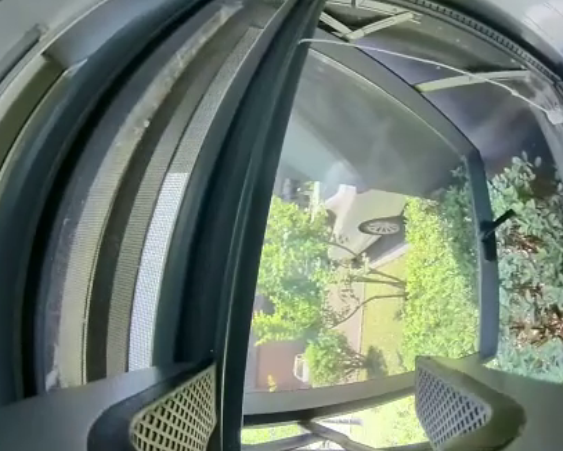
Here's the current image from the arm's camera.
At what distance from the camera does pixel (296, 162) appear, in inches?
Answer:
11.0 in.
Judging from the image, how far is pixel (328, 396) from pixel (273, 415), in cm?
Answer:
7.7 cm.
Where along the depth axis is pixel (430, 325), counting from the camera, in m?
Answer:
0.315 m.
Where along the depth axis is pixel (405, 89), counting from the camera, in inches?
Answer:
16.3 in.
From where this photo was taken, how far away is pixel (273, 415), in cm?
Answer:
17.3 cm.
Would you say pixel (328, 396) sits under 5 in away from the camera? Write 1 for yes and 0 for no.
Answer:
0
